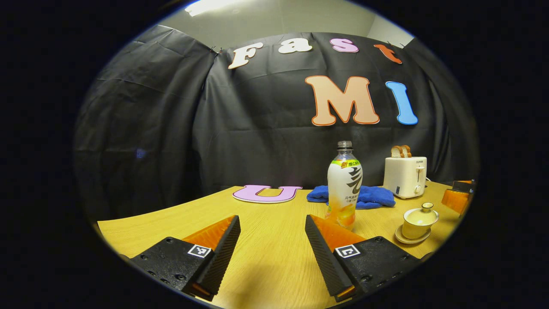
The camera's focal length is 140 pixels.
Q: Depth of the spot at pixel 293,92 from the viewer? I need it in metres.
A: 0.672 metres
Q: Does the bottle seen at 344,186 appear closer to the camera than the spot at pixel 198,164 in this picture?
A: yes
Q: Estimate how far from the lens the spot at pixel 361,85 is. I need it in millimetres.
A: 549 millimetres
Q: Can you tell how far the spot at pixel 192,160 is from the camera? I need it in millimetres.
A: 725 millimetres
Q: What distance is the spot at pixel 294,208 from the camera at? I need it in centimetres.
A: 42.1 centimetres
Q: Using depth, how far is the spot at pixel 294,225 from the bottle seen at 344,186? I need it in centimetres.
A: 18.1 centimetres
